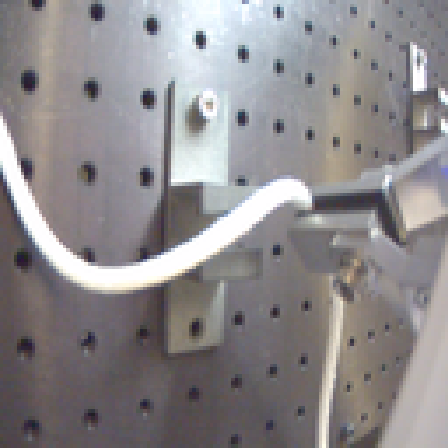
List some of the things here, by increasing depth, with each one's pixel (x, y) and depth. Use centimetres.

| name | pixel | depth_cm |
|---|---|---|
| white cable | [148, 274] | 11.0 |
| metal mounting bracket | [197, 190] | 13.1 |
| silver screw | [208, 103] | 15.4 |
| metal pegboard | [316, 89] | 20.4 |
| metal mounting bracket | [428, 117] | 29.9 |

